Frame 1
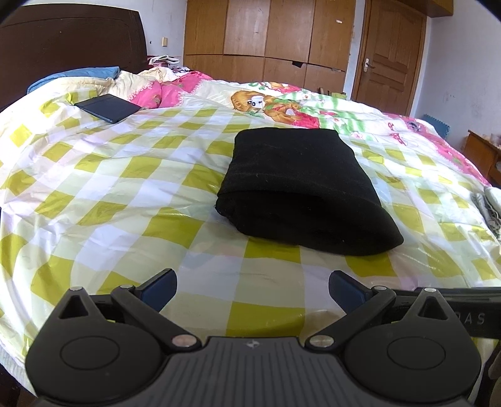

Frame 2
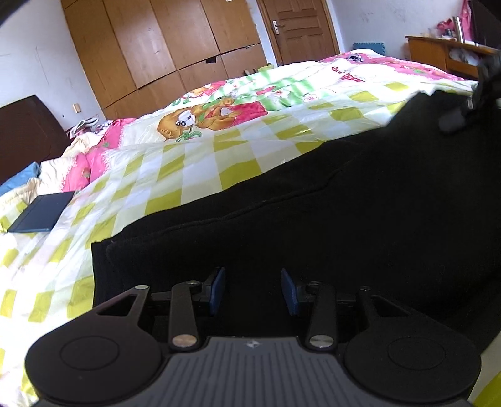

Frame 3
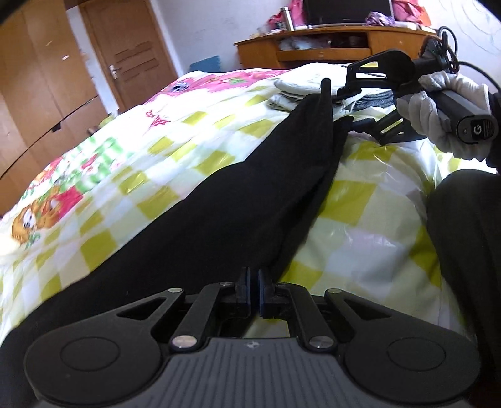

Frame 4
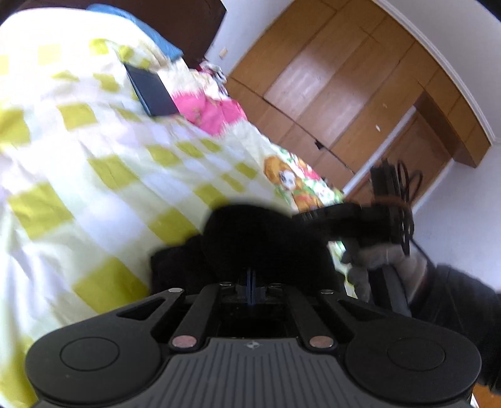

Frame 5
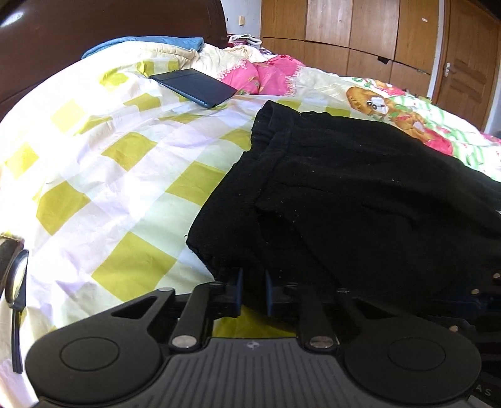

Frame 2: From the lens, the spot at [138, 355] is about 0.05m away.
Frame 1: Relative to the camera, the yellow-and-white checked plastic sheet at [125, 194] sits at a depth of 0.29m.
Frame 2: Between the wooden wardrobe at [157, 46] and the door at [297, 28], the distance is 1.66m.
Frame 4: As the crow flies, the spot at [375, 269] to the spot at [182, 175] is 0.30m.
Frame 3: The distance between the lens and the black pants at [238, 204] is 0.24m.
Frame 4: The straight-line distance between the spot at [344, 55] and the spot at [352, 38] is 0.25m.
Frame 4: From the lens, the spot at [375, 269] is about 0.23m away.
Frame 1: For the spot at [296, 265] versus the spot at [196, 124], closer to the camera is the spot at [296, 265].
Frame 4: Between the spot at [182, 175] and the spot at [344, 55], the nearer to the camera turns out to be the spot at [182, 175].
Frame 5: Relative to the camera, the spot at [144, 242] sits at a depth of 0.18m.
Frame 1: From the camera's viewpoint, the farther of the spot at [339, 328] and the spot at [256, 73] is the spot at [256, 73].
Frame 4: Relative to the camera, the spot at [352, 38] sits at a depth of 1.71m.
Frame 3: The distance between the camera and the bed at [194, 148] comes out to 0.42m.
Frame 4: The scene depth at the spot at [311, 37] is 1.80m.
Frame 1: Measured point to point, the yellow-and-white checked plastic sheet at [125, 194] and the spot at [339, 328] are 0.31m apart.
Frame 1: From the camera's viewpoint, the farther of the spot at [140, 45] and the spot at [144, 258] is the spot at [140, 45].
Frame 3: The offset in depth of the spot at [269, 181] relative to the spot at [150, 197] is -0.08m.
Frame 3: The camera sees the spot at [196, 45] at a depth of 2.12m.
